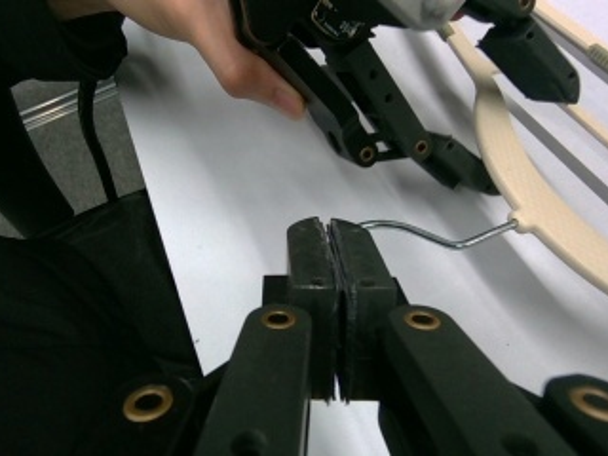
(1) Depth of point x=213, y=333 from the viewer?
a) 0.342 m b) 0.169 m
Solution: b) 0.169 m
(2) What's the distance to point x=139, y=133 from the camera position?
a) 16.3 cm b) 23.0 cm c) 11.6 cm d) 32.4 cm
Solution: b) 23.0 cm
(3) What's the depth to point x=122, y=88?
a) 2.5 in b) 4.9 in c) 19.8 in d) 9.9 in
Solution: d) 9.9 in
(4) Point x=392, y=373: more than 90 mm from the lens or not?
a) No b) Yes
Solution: a) No
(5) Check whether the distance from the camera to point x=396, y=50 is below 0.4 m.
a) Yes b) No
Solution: a) Yes
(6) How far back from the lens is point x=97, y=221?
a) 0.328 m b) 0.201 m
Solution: a) 0.328 m
